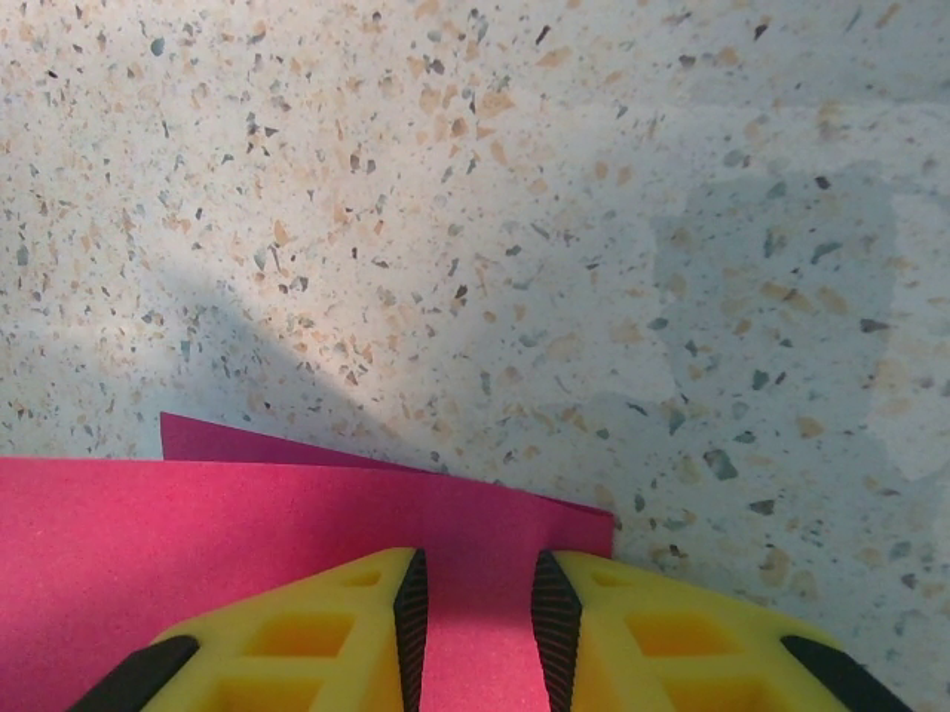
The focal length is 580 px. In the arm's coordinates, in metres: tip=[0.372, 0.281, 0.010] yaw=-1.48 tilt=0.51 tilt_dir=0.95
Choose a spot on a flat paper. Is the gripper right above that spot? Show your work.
Flat paper: at (178, 549)
Going straight down, the gripper lands at: (489, 573)
Offset right in the picture ~ -0.067 m
Offset up in the picture ~ -0.006 m, ignoring height (the point only appears above the landing spot because of the viewpoint)
Picture right, in the arm's axes = (cos(yaw), sin(yaw)) = (cos(-1.48), sin(-1.48)) = (0.091, -0.996)
Picture up, in the arm's axes = (-sin(yaw), cos(yaw)) = (0.996, 0.091)
Move = offset right * picture right + offset up * picture up = -0.067 * (0.091, -0.996) + (-0.006) * (0.996, 0.091) = (-0.012, 0.066) m
Goal = tip + move = (0.372, 0.281) + (-0.012, 0.066) = (0.360, 0.347) m
Length of the move = sqrt((-0.012)**2 + 0.066**2) = 0.067 m
Lined up (within 0.02 m)? 0.067 >= 0.02, so no
